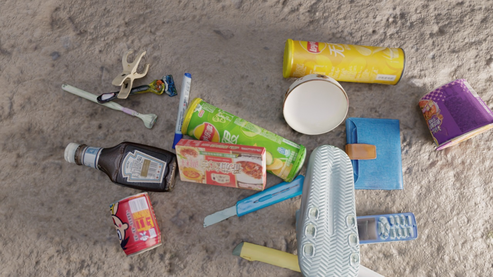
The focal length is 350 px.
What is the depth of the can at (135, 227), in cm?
59.7
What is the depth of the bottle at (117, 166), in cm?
62.6
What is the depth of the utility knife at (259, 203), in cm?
63.3
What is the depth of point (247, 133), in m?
0.588
